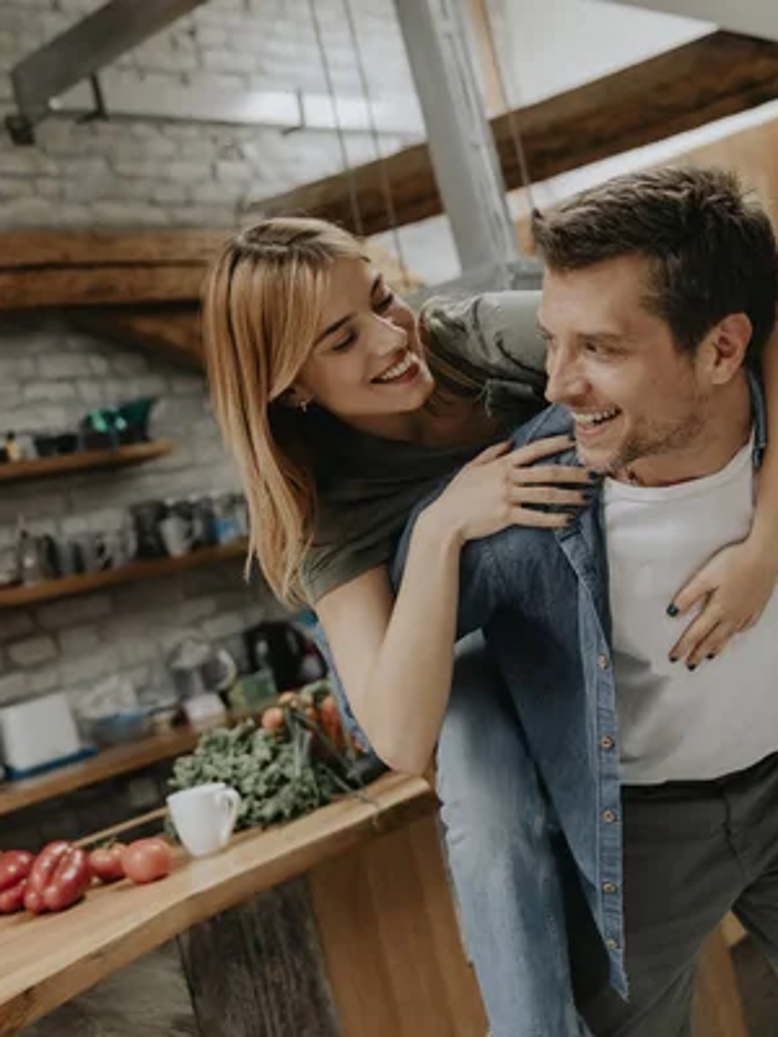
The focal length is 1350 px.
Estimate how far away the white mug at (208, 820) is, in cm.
251.8
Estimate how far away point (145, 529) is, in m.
5.598
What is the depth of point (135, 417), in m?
5.652
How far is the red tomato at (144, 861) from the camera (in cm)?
244.1
